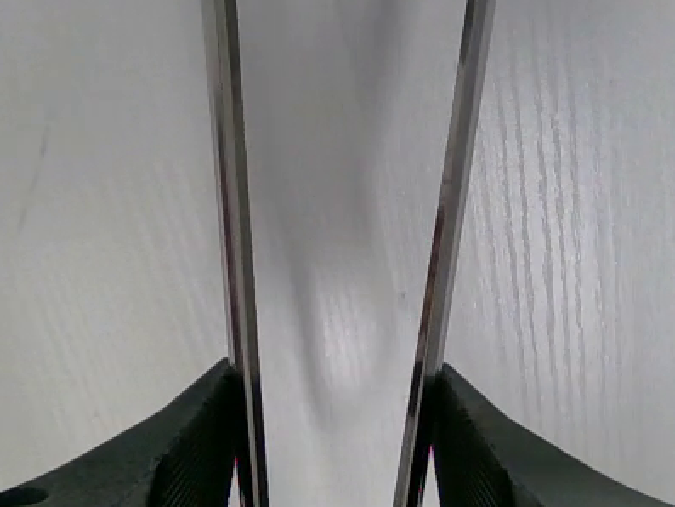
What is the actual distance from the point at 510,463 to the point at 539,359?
12.2 centimetres

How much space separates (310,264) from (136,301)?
54 millimetres

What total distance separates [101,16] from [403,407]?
0.461ft

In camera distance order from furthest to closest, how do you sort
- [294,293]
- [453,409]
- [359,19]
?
[294,293] > [359,19] > [453,409]

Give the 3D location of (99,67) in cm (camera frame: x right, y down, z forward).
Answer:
(-6.3, -4.9, 18.0)

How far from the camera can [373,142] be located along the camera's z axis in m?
0.183

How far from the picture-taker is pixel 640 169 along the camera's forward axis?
0.183 metres

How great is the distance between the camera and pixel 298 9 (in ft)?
0.571

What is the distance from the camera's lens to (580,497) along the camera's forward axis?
0.073 meters

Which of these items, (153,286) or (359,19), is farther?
(153,286)

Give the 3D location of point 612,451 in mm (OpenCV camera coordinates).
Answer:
(89, 64, 210)

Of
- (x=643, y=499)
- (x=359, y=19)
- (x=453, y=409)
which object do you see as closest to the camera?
(x=643, y=499)

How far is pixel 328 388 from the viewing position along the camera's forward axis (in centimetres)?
20.6

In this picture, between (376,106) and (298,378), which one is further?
(298,378)

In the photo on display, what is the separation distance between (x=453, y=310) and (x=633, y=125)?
0.071 m

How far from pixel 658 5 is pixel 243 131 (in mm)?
112

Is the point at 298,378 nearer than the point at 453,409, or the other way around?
the point at 453,409

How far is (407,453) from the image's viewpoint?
213 millimetres

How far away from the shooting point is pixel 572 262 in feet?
0.629

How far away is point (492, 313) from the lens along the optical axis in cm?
19.7

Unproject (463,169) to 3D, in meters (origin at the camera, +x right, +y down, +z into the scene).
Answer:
(0.035, -0.023, 0.185)

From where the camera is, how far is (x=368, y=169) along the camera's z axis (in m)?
0.186

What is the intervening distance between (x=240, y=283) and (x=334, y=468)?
0.230ft
